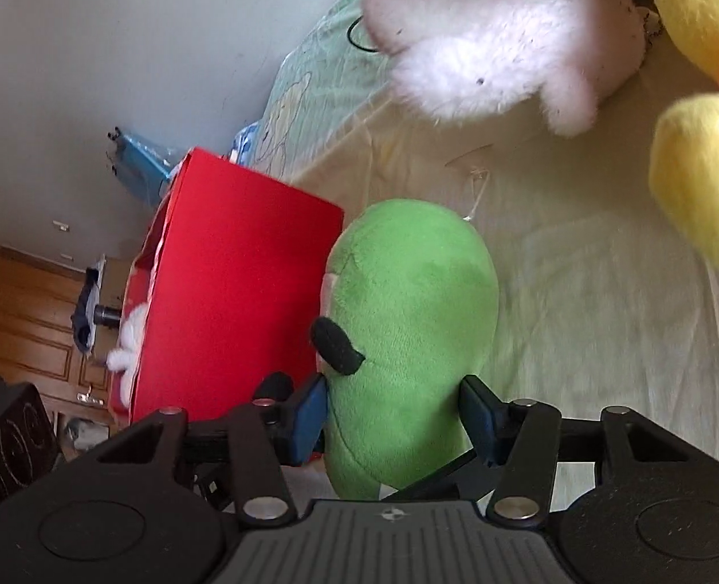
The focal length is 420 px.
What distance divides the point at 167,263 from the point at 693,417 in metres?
0.242

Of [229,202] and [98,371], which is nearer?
[229,202]

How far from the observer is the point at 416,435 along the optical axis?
124 mm

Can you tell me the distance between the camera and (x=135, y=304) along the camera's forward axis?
44.6 centimetres

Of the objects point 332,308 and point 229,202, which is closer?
point 332,308

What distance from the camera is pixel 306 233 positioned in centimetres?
26.9

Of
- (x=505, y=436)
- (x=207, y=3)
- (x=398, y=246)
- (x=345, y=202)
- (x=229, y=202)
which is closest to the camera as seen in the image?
(x=505, y=436)

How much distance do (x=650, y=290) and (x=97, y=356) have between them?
1434 millimetres

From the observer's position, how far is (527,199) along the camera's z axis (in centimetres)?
18.5

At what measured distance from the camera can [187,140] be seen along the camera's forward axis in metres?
0.936

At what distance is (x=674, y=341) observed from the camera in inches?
4.56

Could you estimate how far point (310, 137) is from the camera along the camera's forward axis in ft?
1.439

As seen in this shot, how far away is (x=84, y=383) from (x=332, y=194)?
2618 mm

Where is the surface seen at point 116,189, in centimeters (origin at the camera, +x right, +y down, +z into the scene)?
(-79.8, -32.2, 120.0)

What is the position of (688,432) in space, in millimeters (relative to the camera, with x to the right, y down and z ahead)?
(105, 47, 103)

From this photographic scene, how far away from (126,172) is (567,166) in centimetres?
114.0

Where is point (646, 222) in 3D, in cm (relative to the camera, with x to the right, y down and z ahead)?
(10.7, -2.6, 13.3)

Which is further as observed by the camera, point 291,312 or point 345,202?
point 345,202

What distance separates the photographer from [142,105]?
0.804 metres

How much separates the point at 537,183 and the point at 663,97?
0.073 m

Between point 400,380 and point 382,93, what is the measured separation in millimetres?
278

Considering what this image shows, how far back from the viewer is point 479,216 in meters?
0.210

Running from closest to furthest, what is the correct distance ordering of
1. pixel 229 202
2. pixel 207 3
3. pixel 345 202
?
pixel 229 202, pixel 345 202, pixel 207 3
